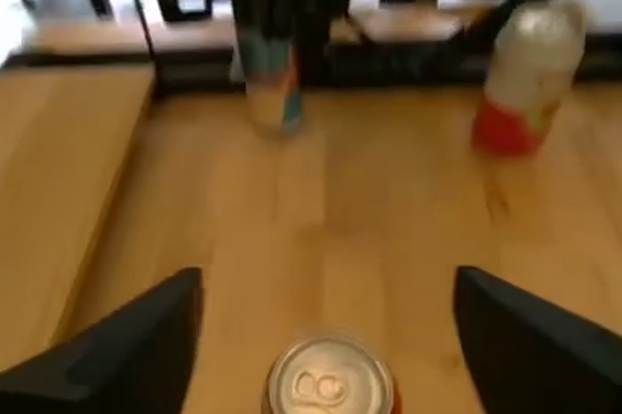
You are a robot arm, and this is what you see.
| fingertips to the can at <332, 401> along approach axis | 7.3 cm |
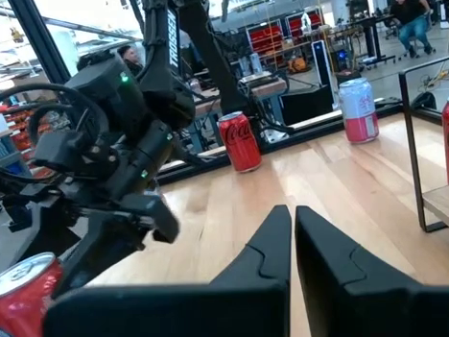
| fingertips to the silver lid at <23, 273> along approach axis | 11.2 cm |
